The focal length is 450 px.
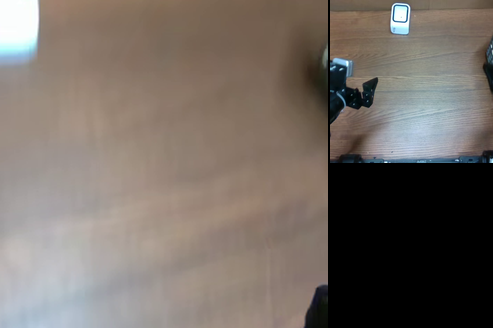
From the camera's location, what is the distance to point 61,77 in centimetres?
54.7

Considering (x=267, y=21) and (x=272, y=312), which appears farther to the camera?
(x=267, y=21)

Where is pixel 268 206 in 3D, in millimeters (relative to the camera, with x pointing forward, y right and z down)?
(554, 118, 48)

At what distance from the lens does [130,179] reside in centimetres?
50.6

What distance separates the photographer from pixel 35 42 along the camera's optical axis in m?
0.528

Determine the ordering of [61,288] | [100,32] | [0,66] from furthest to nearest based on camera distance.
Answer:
1. [100,32]
2. [0,66]
3. [61,288]

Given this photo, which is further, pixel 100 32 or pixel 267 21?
pixel 267 21

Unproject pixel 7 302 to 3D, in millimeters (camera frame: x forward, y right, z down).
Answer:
(397, -142, 126)

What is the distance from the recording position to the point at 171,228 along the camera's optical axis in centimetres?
49.4

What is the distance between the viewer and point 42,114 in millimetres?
511

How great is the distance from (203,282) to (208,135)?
0.612 ft

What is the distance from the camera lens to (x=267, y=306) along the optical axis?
0.488 meters

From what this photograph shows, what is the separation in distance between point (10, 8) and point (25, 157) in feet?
0.571

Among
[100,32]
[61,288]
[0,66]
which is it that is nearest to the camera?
[61,288]

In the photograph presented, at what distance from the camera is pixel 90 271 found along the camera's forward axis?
1.442 ft

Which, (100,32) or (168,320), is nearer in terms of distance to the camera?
(168,320)

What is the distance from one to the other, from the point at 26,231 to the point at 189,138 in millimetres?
232

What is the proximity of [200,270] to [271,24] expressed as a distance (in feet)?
1.431

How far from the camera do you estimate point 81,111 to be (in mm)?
530

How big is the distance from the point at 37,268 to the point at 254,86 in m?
0.392

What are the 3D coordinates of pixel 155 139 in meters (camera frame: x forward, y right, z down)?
(0.546, -0.013, -0.029)

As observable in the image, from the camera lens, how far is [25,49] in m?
0.530

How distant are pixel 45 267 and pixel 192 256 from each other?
0.154 metres
